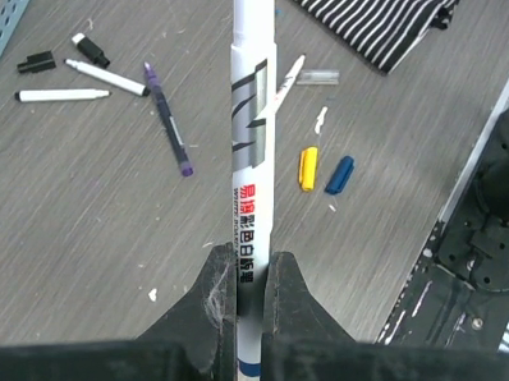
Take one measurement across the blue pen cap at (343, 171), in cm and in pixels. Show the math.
Physical size ≈ 4.2 cm
Edges: (331, 193), (351, 157)
Size in the image = √((351 − 331)² + (193 − 157)²) = 41 px
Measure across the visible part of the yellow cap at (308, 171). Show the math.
Physical size ≈ 4.2 cm
Edges: (308, 147), (308, 191)
Size in the image = 191 − 147 = 44 px
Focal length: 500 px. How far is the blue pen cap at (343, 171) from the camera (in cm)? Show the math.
Depth = focal length × physical size ÷ size in the image = 500 × 4.2 ÷ 41 = 51.2 cm
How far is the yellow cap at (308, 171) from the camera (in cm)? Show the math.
Depth = focal length × physical size ÷ size in the image = 500 × 4.2 ÷ 44 = 47.7 cm
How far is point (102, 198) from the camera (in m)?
0.446
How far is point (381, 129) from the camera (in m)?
0.513
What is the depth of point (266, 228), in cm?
12.7
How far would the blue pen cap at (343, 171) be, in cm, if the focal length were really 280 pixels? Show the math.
Depth = focal length × physical size ÷ size in the image = 280 × 4.2 ÷ 41 = 28.7 cm
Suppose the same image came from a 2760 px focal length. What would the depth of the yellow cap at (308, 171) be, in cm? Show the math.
Depth = focal length × physical size ÷ size in the image = 2760 × 4.2 ÷ 44 = 263.5 cm
